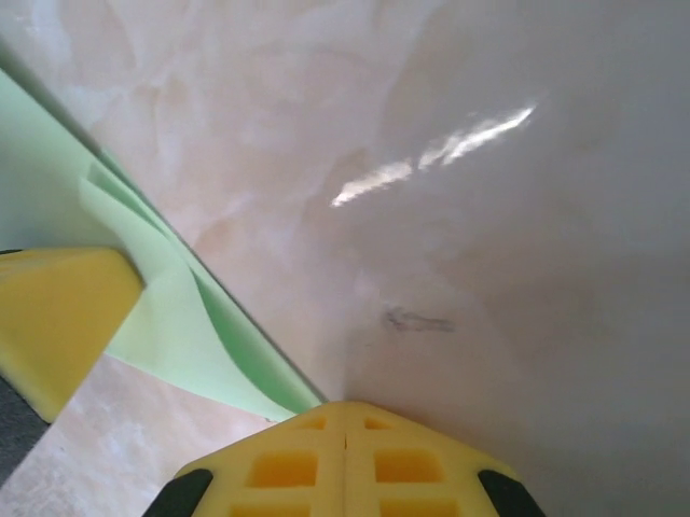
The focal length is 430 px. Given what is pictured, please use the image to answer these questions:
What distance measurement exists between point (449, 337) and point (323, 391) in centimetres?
3.6

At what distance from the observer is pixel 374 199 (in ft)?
0.237

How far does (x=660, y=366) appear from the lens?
5.9 cm

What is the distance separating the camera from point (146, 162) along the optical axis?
99mm

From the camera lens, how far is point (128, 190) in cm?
10.7

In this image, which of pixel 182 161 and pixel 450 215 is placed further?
pixel 182 161

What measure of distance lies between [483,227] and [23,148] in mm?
135

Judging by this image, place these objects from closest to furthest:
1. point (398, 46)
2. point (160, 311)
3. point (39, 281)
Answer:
1. point (398, 46)
2. point (39, 281)
3. point (160, 311)

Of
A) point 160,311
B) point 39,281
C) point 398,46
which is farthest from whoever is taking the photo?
point 160,311

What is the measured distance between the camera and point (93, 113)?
0.103m

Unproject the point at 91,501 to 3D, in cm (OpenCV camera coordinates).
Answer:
(-13.5, 12.7, 22.3)

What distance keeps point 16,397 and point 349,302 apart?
0.068 metres

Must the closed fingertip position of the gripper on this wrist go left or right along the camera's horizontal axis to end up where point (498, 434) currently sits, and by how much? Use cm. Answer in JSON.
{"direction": "right", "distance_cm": 2.7}

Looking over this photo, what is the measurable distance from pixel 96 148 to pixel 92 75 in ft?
0.058

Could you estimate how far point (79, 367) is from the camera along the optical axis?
0.305 feet

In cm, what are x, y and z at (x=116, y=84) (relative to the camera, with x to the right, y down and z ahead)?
(-5.2, -4.0, 9.5)

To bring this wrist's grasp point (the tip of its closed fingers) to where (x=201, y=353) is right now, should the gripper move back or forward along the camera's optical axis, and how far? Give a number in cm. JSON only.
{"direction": "forward", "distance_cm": 2.4}

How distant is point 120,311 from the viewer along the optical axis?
10.8 cm

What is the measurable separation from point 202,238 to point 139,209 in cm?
2.2

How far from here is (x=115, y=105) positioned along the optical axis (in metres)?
0.098

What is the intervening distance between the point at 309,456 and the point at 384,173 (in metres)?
0.048

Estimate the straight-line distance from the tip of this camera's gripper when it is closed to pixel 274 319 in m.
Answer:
0.028

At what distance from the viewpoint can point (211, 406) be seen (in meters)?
0.124

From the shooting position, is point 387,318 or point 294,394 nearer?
point 387,318

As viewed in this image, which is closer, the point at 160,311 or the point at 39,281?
the point at 39,281

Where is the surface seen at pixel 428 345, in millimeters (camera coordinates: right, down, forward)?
(15, 15, 77)

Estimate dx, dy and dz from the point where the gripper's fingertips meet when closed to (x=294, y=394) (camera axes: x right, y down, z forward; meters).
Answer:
(-0.013, -0.004, 0.009)
